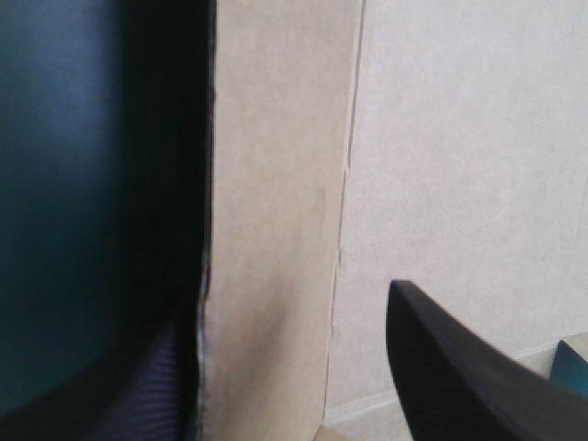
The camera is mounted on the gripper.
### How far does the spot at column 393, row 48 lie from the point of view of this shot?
187 mm

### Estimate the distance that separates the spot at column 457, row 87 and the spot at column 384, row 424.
167 mm

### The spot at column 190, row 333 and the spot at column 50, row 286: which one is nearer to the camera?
the spot at column 190, row 333

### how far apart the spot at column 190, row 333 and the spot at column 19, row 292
64 mm

